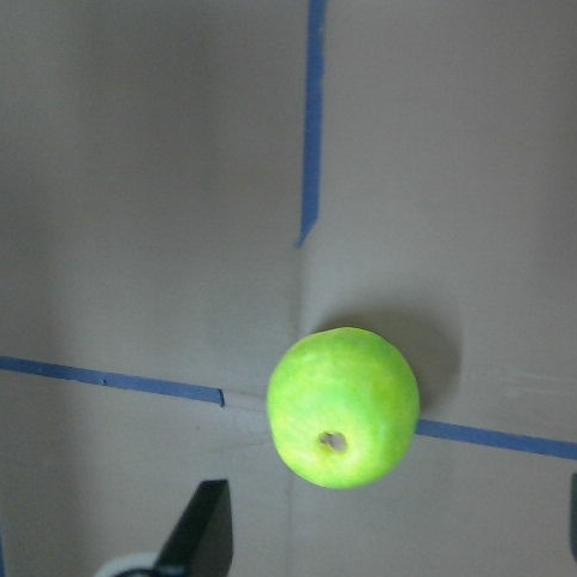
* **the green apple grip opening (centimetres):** 7.8
